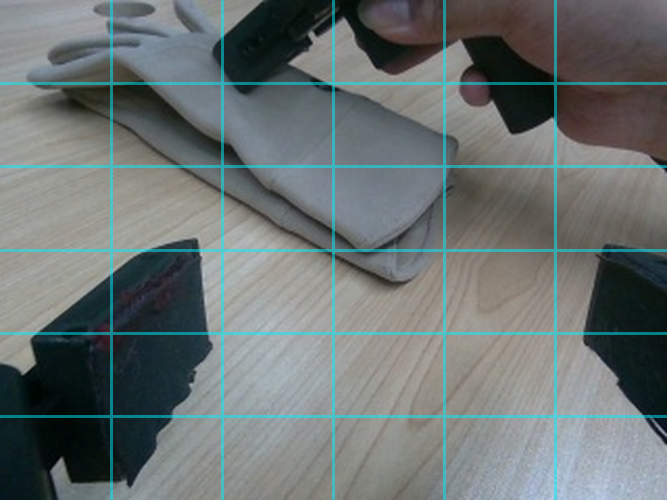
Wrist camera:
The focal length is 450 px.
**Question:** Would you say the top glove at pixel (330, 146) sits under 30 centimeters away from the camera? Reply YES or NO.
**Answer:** YES

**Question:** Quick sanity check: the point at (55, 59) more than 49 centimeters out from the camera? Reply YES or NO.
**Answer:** NO

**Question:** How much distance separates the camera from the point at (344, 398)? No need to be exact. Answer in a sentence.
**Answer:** Looking through the camera, the point at (344, 398) is about 14 centimeters away.

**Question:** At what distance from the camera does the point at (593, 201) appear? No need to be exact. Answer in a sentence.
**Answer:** The point at (593, 201) is at a depth of 24 centimeters.

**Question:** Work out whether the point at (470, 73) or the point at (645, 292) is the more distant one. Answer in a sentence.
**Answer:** For the point at (470, 73) versus the point at (645, 292), the deeper object is the point at (470, 73).

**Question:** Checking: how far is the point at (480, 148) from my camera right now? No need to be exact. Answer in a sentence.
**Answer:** From the look of it, the point at (480, 148) is 27 centimeters from the camera.

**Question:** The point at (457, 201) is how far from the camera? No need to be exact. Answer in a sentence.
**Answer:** Along the camera's viewing axis, the point at (457, 201) is 23 centimeters out.

